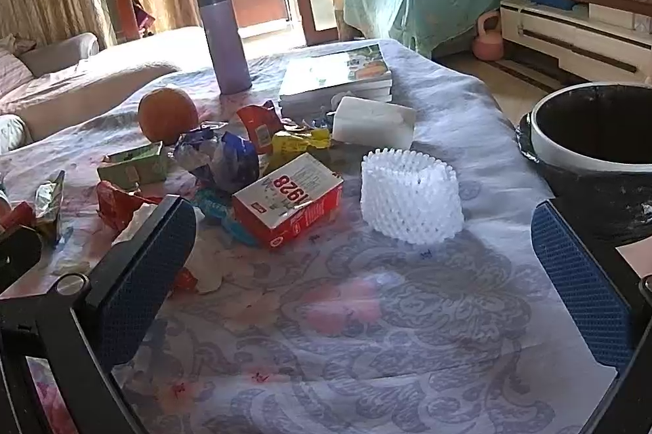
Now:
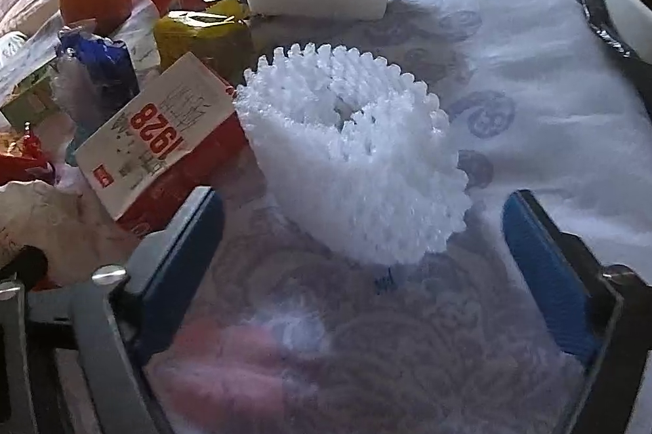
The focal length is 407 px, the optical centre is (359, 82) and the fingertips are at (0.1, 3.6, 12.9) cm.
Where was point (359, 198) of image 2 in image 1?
[418, 212]
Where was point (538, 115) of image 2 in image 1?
[493, 189]
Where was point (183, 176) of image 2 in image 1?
[304, 215]
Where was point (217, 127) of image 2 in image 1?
[327, 192]
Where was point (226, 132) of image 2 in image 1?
[330, 196]
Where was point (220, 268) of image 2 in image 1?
[330, 262]
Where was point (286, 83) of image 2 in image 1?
[380, 167]
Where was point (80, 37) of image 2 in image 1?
[223, 131]
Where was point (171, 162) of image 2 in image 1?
[303, 205]
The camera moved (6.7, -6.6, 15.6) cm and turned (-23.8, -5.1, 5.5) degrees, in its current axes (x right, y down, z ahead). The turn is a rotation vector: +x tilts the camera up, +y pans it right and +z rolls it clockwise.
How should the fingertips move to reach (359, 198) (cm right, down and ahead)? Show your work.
In image 1: (418, 212)
Lens distortion: small
With the camera's turn undone = (418, 212) rotated by (23.8, 5.1, -5.5) degrees = (457, 32)
Disparity in y = 32 - 198 = -166 px
Pixels from centre = 32 - 82 = -50 px
Depth = (focal length × move down - pixels from centre × move ahead) / disparity = (407 × (-6.6) - (-50) × 15.6) / (-166) = (-2686.2 - (-780)) / (-166) = -1906.2 / (-166) = 11.5 cm
Right of the camera = (x - centre x) × depth / focal length = (359 - 359) × 11.5 / 407 = 0.0 cm
Down from the camera = (y - centre y) × depth / focal length = (198 - 82) × 11.5 / 407 = 3.3 cm
From the fingertips = (right, down, depth) - fingertips = (0.0, 3.3, 11.5) - (0.1, 3.6, 12.9) = (-0.1, -0.3, -1.4) cm
Between the fingers? yes
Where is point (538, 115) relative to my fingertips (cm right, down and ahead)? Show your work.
In image 1: (493, 189)
Lens distortion: too large to triangulate
Depth ≈ 14.5 cm
Right of the camera ≈ 6.9 cm
Down from the camera ≈ 1.3 cm
From the fingertips = (right, down, depth) - fingertips = (6.9, 1.3, 14.5) - (0.1, 3.6, 12.9) = (6.8, -2.3, 1.6) cm
Between the fingers? no
